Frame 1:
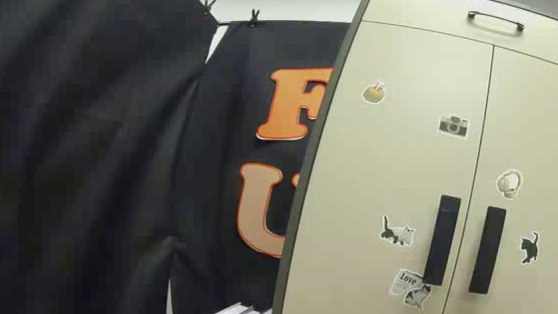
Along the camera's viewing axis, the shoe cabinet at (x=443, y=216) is 40 cm out.
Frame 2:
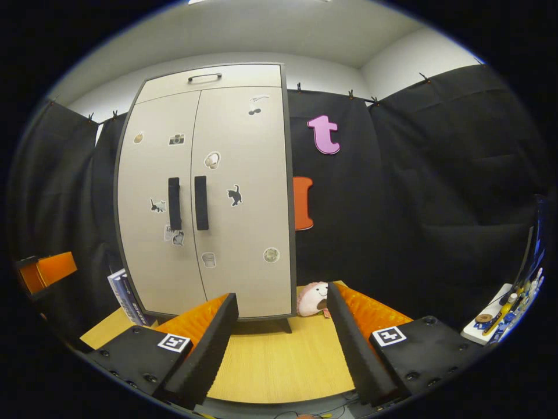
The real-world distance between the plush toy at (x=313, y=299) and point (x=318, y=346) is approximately 23 cm.
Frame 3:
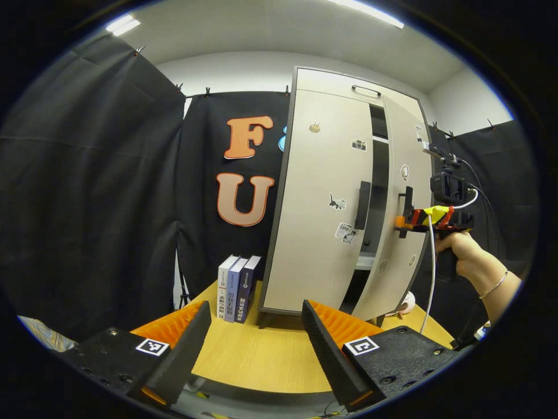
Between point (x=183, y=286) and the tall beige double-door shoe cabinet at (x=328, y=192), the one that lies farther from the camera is point (x=183, y=286).
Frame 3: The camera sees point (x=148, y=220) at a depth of 83 cm.
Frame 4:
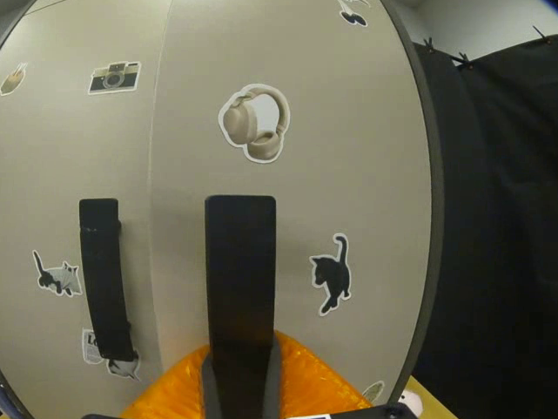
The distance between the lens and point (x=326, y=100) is 15 cm.
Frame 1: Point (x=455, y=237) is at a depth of 41 cm.
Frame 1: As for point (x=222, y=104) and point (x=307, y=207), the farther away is point (x=222, y=104).
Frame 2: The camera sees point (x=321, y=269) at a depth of 103 cm.
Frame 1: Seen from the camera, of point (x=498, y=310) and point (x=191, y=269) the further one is point (x=191, y=269).
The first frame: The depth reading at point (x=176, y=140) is 122 cm.
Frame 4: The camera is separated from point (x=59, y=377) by 12 cm.
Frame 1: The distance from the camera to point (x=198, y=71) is 131 cm.
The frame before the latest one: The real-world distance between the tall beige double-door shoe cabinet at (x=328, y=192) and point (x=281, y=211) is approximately 15 cm.
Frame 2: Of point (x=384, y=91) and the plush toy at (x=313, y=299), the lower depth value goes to the plush toy at (x=313, y=299).
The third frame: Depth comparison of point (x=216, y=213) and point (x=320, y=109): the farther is point (x=216, y=213).
